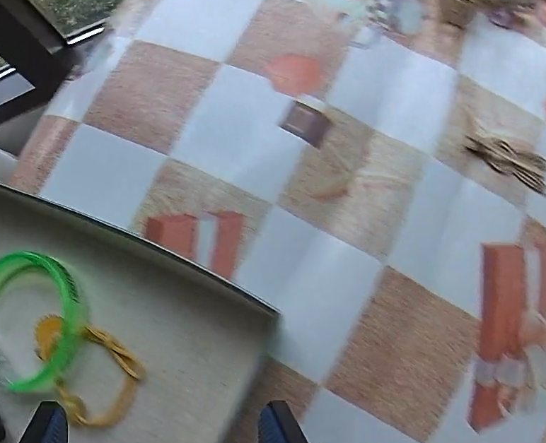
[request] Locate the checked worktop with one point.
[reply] [385, 118]
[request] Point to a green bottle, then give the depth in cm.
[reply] There isn't a green bottle in this view.
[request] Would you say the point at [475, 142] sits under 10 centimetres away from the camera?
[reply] no
